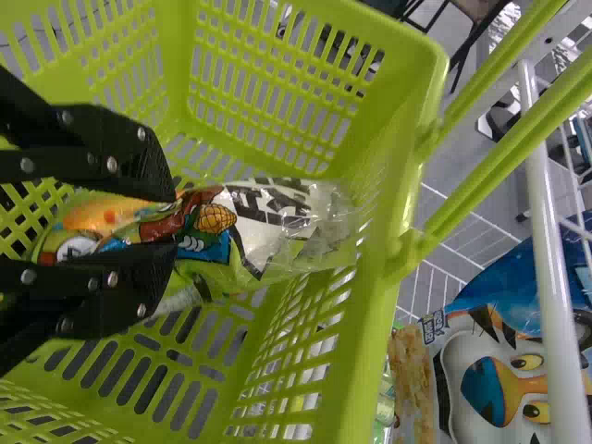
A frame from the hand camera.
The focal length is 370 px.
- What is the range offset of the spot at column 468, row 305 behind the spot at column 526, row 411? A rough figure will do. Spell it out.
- nine centimetres
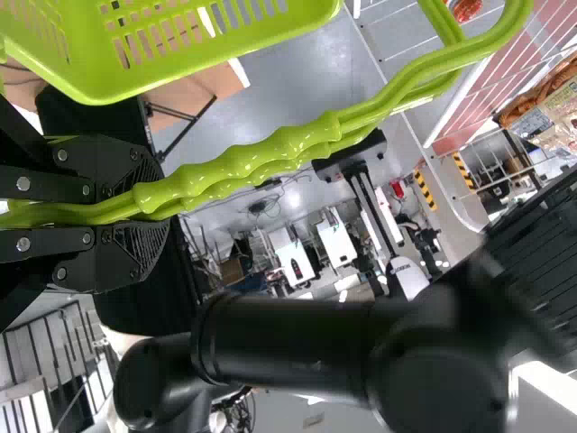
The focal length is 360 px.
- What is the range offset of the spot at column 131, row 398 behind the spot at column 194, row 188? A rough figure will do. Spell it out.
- sixteen centimetres
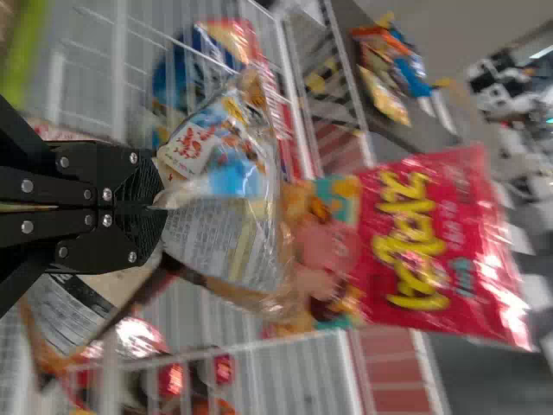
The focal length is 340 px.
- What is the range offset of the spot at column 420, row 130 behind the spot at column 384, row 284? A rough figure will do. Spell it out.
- one hundred twenty-one centimetres
